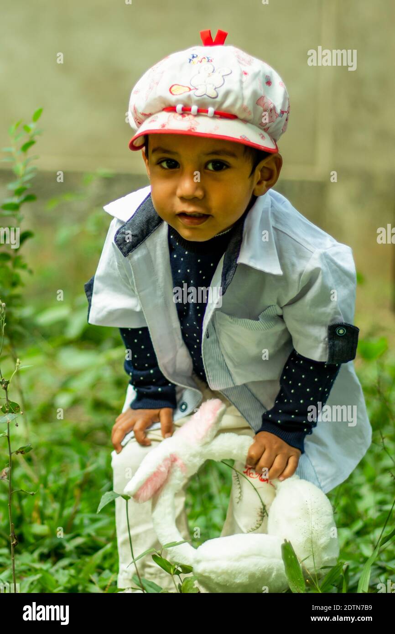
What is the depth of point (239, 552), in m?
2.044
